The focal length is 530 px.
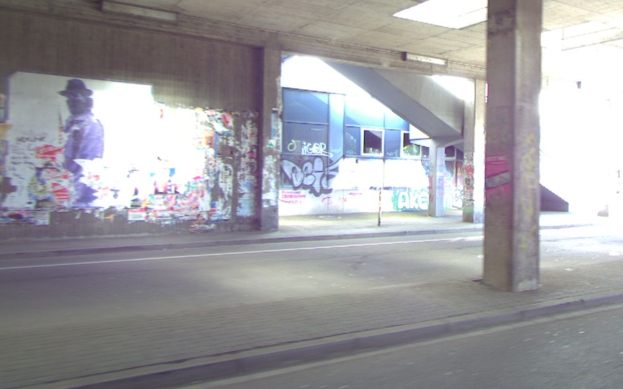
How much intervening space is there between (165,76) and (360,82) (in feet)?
21.4

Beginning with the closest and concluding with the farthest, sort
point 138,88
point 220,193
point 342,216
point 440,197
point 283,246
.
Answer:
point 283,246 → point 138,88 → point 220,193 → point 342,216 → point 440,197

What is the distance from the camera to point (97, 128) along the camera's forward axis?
1198 centimetres

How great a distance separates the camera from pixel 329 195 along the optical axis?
60.9 ft

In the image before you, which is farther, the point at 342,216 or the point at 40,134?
the point at 342,216

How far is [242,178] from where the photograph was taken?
44.2 ft

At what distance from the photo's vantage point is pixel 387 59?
15.0m

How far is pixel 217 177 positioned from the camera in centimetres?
1324

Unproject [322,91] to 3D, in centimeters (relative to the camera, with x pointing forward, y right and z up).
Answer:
(1828, 42, 339)

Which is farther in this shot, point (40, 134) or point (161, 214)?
point (161, 214)

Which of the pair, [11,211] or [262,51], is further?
[262,51]

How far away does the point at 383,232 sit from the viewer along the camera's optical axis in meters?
13.9

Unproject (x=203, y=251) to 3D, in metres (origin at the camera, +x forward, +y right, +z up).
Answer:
(10.60, -2.05, -1.05)

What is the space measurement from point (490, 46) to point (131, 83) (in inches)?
338

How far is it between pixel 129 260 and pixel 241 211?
436 cm

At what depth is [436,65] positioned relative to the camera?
1581 centimetres

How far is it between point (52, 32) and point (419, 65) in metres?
9.49

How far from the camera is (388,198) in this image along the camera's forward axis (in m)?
19.7

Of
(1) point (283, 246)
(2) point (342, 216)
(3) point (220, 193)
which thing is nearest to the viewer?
(1) point (283, 246)

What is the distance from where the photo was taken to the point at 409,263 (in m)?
8.67

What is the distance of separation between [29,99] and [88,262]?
418 centimetres

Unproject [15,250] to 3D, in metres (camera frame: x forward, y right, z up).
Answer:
(10.30, -5.32, -0.96)

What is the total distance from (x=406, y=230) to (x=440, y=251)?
13.6ft
